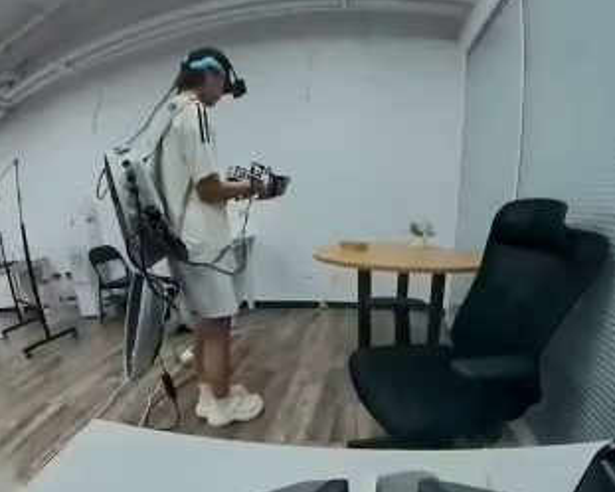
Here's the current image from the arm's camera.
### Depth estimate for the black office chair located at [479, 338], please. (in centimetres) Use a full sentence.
The distance from the camera to the black office chair located at [479, 338] is 94 cm.

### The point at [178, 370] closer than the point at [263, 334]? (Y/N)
Y

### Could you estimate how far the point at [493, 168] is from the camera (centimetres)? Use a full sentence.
The point at [493, 168] has a depth from the camera of 164 cm.

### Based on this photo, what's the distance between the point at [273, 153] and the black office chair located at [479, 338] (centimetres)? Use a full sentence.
Between the point at [273, 153] and the black office chair located at [479, 338], the distance is 257 cm.

